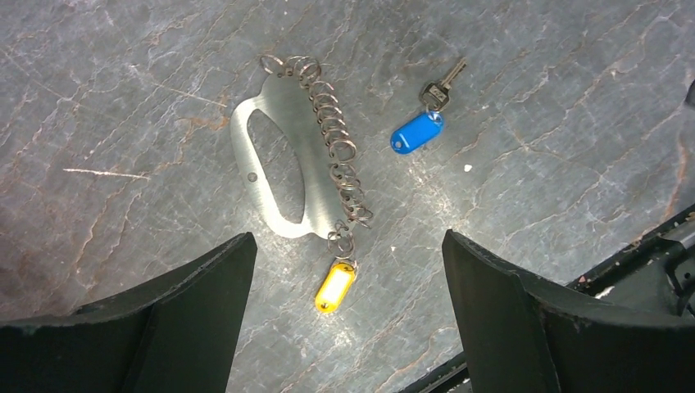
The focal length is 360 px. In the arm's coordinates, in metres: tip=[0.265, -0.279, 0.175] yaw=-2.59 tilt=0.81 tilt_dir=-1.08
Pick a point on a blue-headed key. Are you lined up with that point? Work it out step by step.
Blue-headed key: at (423, 127)
Where the gripper would land if lowered vertically: (338, 205)
Error right in the image ~ 0.072 m
Error up in the image ~ 0.068 m
Image right, in the arm's axes = (cos(yaw), sin(yaw)) = (cos(-2.59), sin(-2.59)) = (-0.852, -0.524)
Image up, in the arm's axes = (-sin(yaw), cos(yaw)) = (0.524, -0.852)
Move = error right * image right + error up * image up = 0.072 * (-0.852, -0.524) + 0.068 * (0.524, -0.852) = (-0.026, -0.096) m
Target = tip + move = (0.265, -0.279) + (-0.026, -0.096) = (0.239, -0.375) m
Distance to move = sqrt((-0.026)**2 + (-0.096)**2) = 0.099 m
Lined up (within 0.02 m)? 0.099 >= 0.02, so no
